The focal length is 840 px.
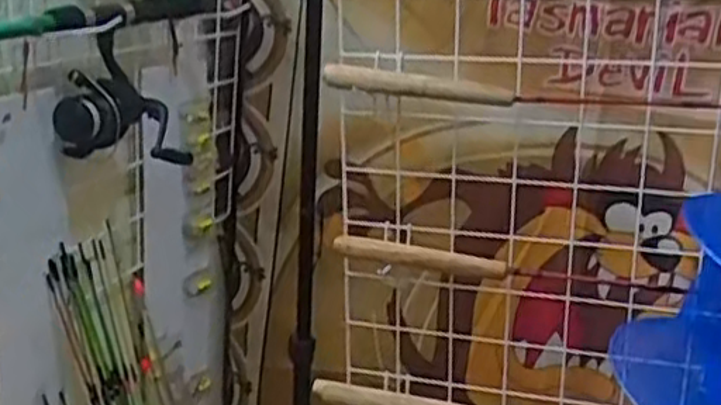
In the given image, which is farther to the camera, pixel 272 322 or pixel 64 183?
pixel 272 322

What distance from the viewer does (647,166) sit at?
0.88 meters

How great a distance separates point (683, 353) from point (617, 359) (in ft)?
0.21

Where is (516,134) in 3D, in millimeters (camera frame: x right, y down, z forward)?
(156, -68, 848)

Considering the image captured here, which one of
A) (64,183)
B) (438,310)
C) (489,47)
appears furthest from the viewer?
(489,47)

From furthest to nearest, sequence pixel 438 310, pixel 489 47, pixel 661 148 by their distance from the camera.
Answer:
pixel 489 47 → pixel 438 310 → pixel 661 148

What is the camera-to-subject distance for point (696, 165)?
0.86 metres

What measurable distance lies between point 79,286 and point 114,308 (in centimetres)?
5.8

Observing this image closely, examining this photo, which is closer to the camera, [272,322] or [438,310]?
[438,310]

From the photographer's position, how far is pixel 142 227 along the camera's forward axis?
2.931ft

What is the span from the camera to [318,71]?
83.2cm

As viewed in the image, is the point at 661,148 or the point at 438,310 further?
the point at 438,310

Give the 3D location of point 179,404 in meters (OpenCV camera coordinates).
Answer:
(-0.210, 0.235, 0.972)

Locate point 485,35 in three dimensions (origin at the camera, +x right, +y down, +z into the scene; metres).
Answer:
(0.145, -0.194, 0.988)

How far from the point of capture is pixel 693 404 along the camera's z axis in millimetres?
810

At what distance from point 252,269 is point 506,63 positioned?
17.27 inches

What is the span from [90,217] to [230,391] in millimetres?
410

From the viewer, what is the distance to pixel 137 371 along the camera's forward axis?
87.1 centimetres

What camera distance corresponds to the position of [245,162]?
41.91 inches

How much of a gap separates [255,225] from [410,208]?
234 millimetres

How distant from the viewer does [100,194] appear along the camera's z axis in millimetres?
814

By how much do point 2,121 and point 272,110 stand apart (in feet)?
1.38

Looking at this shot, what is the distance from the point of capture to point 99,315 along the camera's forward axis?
81.3 centimetres
